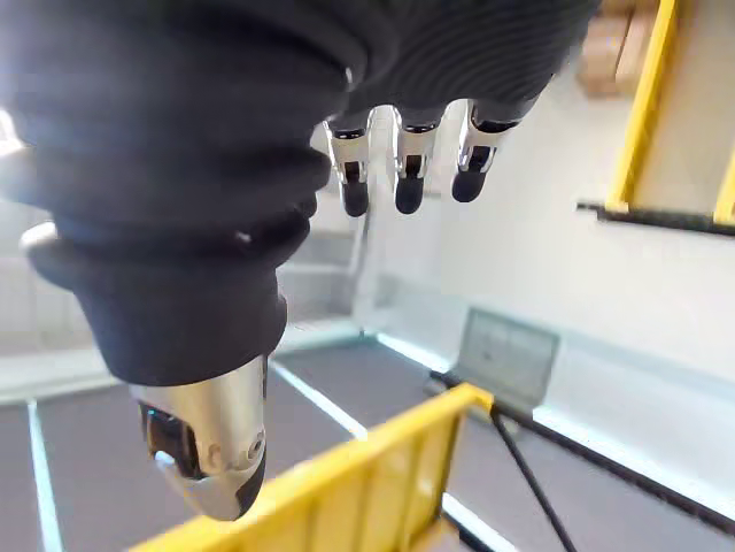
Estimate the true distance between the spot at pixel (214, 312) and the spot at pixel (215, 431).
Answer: 2.7cm.
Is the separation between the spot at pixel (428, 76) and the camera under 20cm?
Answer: Yes.
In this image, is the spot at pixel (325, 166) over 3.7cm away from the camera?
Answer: Yes.
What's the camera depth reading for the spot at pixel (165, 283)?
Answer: 5.0cm.
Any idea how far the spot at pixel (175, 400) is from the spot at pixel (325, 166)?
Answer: 5.0cm.
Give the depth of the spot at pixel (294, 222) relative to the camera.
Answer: 6.0cm.
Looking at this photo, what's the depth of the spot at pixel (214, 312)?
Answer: 5.4cm.
